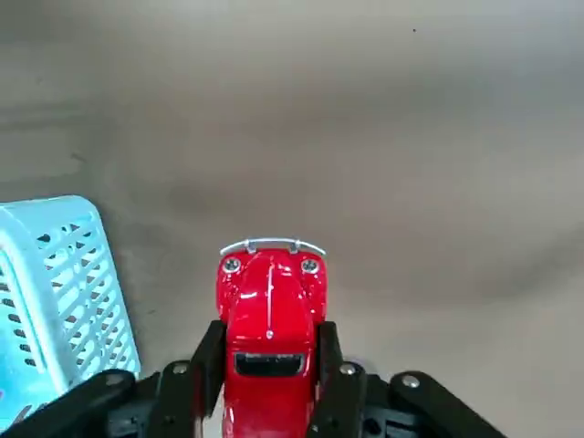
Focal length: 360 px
Give me the direct distance from the car at (x=268, y=296) to pixel (x=87, y=79). I need it in centimetres. Round it.
Answer:
37 cm
Which object has the greater depth, pixel (x=251, y=103) or the car at (x=268, y=296)?
Answer:
Pixel (x=251, y=103)
Could you estimate how far pixel (x=243, y=119) is from the camera (centimetres)? Round it.
Answer:
39 cm
So how far away from us is pixel (x=263, y=151) in this picture (centimetres)? Round it.
Answer:
40 cm
quick q: pixel (x=486, y=209) under 100 cm from the cam?
Answer:
Yes
Pixel (x=503, y=361) or pixel (x=87, y=79), which one's closer?
Answer:
Pixel (x=87, y=79)
distance camera pixel (x=174, y=86)
I need it in centimetres. Round it.
Answer:
38 cm
